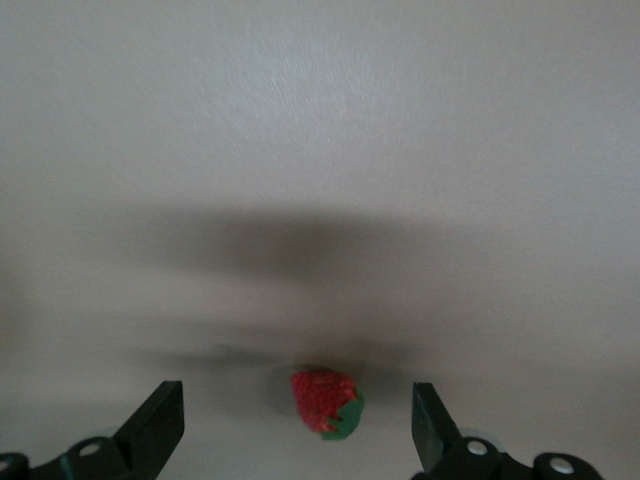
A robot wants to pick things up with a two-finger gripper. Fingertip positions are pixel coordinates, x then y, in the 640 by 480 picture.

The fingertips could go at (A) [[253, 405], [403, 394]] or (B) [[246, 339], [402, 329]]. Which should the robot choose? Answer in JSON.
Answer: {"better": "A", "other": "misses"}

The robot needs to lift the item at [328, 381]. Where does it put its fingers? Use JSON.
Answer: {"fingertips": [[312, 341], [340, 446]]}

